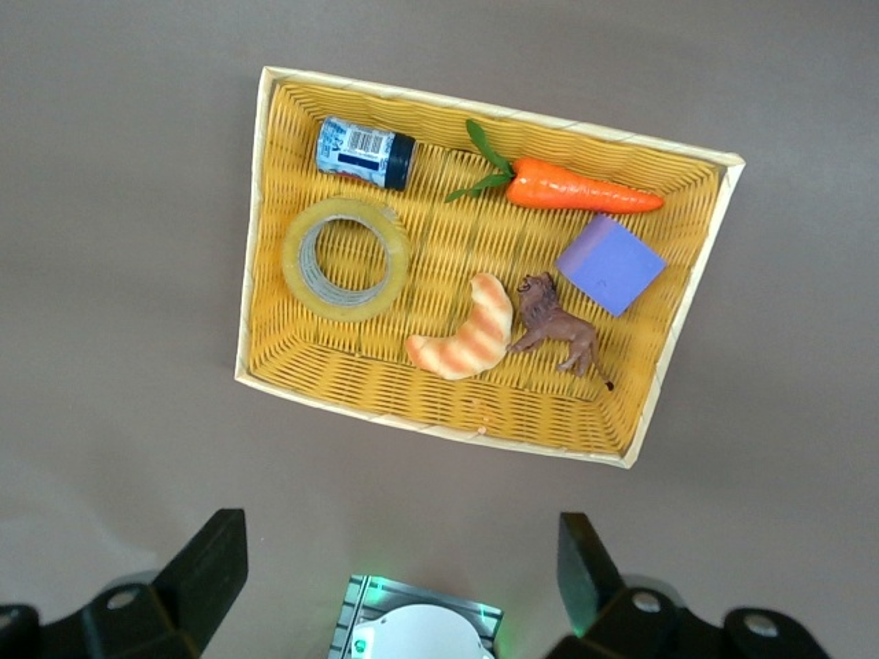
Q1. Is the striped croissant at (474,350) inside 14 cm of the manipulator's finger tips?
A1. no

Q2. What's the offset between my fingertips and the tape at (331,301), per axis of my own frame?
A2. 8.8 cm to the left, 5.0 cm up, 33.0 cm forward

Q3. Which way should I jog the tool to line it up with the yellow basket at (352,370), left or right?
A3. left

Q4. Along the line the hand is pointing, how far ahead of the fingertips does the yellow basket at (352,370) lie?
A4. 37.1 cm

